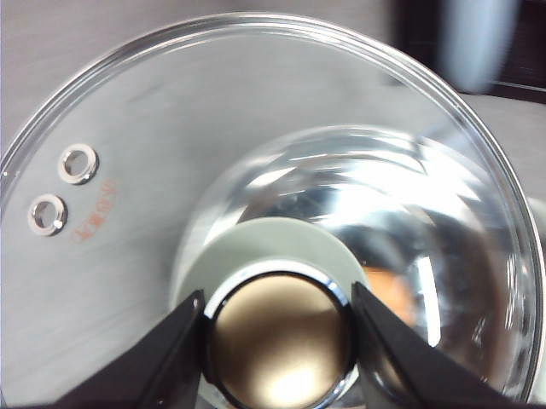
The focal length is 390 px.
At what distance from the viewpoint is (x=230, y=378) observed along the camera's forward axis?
0.103m

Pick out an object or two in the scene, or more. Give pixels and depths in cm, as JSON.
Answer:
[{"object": "knob", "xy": [278, 331], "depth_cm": 10.6}]

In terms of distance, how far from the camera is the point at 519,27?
439mm

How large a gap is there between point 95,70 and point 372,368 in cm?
15.1

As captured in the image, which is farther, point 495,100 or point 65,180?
point 495,100

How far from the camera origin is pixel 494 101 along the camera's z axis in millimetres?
432

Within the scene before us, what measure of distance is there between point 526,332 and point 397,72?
0.129 meters

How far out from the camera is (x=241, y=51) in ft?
1.362

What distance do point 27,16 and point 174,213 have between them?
0.264 meters

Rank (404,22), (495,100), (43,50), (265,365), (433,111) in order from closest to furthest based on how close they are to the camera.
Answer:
(265,365) → (433,111) → (404,22) → (43,50) → (495,100)

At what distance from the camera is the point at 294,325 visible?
0.106 meters

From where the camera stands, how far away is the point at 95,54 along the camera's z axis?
0.407 m

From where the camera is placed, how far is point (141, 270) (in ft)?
1.240

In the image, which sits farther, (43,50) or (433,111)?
(43,50)

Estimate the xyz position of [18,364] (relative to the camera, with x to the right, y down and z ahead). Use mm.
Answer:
(-246, 149, 358)

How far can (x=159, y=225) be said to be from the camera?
386 millimetres

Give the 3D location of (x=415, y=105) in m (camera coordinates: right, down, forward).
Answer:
(0.062, -0.047, 0.185)

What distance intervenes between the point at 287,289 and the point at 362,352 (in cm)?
2.7
